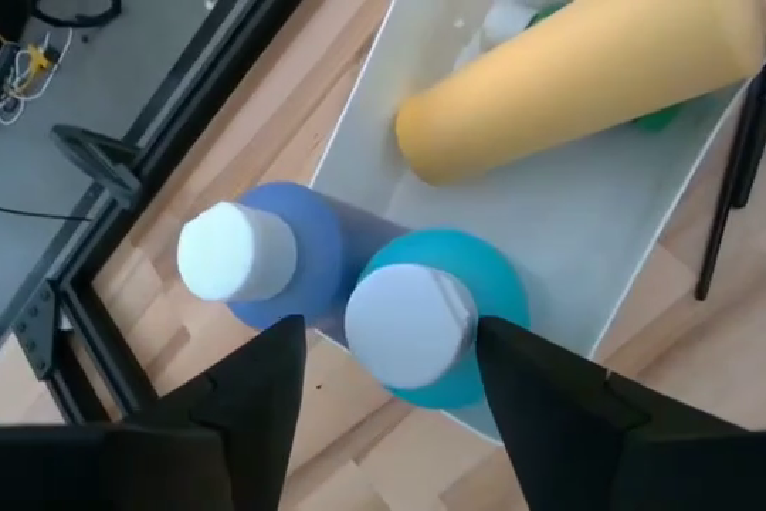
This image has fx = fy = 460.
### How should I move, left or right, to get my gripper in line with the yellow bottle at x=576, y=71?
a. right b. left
a. right

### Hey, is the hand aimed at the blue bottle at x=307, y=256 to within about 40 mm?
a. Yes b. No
a. Yes

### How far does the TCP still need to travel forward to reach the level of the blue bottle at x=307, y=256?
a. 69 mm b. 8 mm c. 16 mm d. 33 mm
d. 33 mm

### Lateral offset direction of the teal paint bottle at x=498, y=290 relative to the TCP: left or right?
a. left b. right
b. right

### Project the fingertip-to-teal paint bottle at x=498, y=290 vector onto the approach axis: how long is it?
9 mm

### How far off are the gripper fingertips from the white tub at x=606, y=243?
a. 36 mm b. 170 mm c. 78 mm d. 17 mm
b. 170 mm

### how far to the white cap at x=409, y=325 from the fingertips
13 mm

